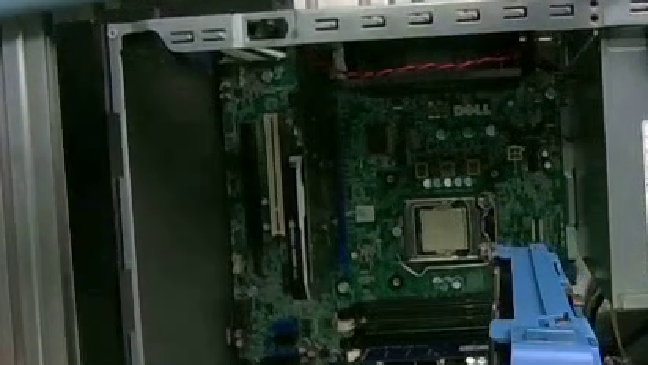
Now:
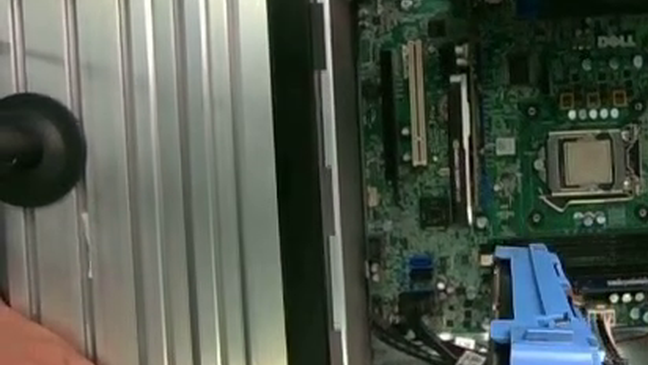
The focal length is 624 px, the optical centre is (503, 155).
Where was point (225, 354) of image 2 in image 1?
out of view
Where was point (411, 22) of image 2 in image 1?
[271, 94]
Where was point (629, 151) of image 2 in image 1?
[485, 218]
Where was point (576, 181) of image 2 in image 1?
[432, 248]
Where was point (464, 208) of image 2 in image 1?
[301, 286]
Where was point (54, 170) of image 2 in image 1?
out of view
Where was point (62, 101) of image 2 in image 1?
out of view
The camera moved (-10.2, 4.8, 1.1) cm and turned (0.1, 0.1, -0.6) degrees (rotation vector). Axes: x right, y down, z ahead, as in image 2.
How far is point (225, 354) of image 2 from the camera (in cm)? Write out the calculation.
Same point in image 1: out of view, so can't triangulate
Estimated depth: about 46.1 cm
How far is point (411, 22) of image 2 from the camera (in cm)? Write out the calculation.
Same point in image 1: (271, 94)
Lens distortion: small
Corrected for the turn = (271, 94) rotated by (-0.1, -0.1, 0.6) degrees = (270, 93)
Shift in x = 270 - 411 = -141 px
Pixels from centre = 270 - 503 = -233 px
Depth = (focal length * move right - pixels from centre * move ahead) / shift = (624 * (-10.2) - (-233) * 1.1) / (-141) = (-6364.8 - (-256.3)) / (-141) = -6108.5 / (-141) = 43.3 cm
